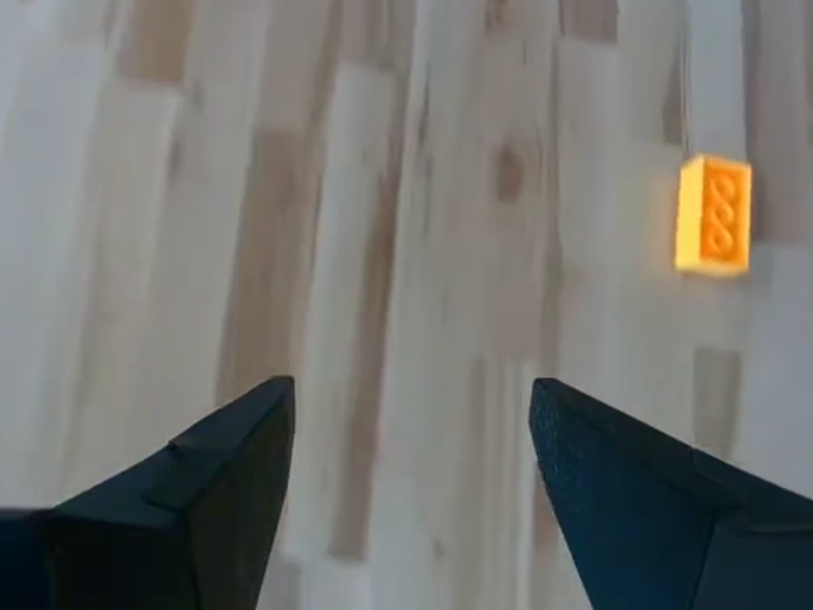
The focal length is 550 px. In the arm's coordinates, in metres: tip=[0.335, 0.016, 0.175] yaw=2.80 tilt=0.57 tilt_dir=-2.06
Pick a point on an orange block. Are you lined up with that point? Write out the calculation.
Orange block: pixel (717, 178)
Spot straight below the gripper: (361, 420)
Error right in the image ~ 0.207 m
Error up in the image ~ 0.136 m
Image right, in the arm's axes = (cos(yaw), sin(yaw)) = (cos(2.80), sin(2.80)) = (-0.942, 0.335)
Image up, in the arm's axes = (-sin(yaw), cos(yaw)) = (-0.335, -0.942)
Move = error right * image right + error up * image up = 0.207 * (-0.942, 0.335) + 0.136 * (-0.335, -0.942) = (-0.241, -0.059) m
Goal = tip + move = (0.335, 0.016) + (-0.241, -0.059) = (0.094, -0.043) m
Distance to move = sqrt((-0.241)**2 + (-0.059)**2) = 0.248 m
Lined up (within 0.02 m)? 0.248 >= 0.02, so no
